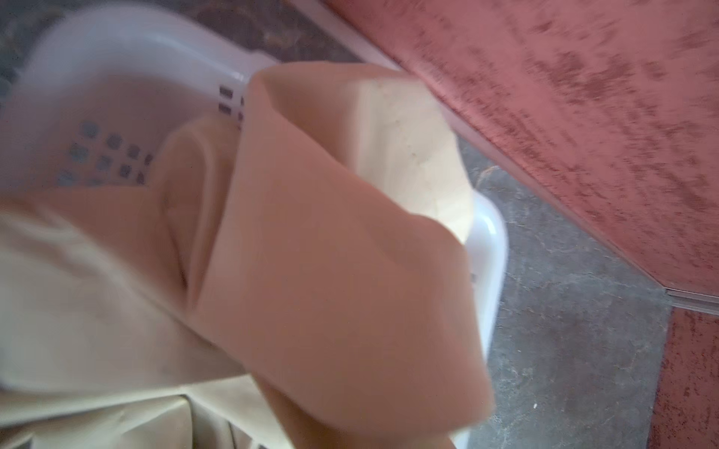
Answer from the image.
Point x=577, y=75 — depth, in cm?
22.5
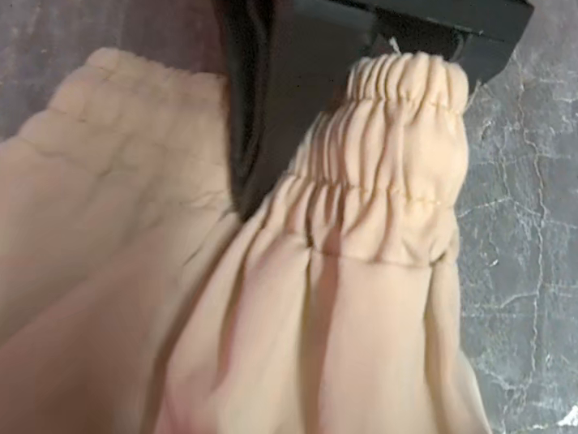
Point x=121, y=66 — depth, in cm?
21.5
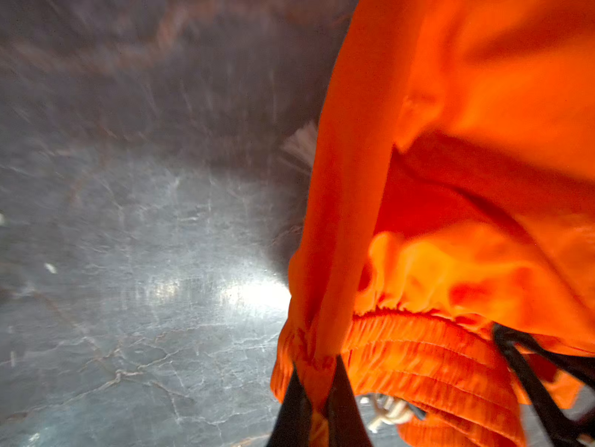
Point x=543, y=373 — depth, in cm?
15.0
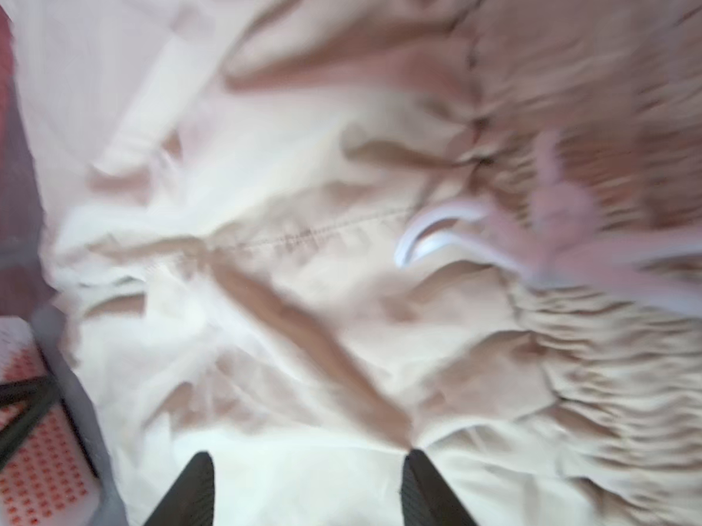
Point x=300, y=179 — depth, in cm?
16.9
